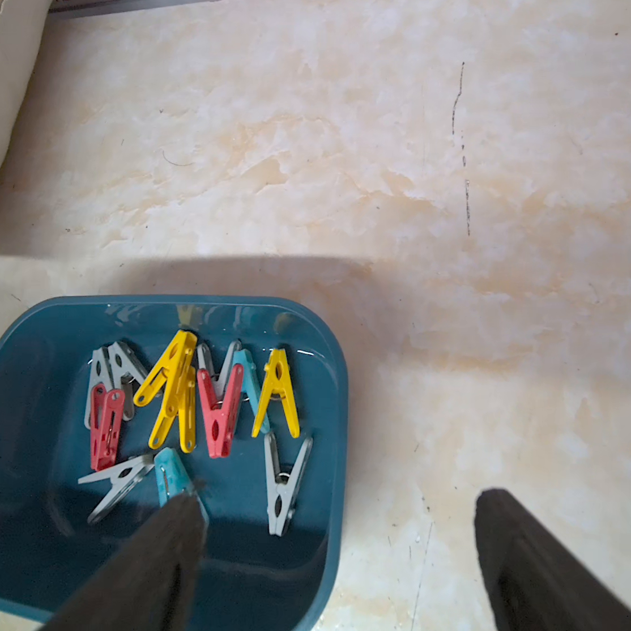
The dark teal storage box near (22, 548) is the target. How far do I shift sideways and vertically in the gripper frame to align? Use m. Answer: Shift 0.196 meters left and 0.146 meters down.
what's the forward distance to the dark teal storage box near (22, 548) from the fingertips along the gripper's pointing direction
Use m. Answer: That'd be 0.086 meters.
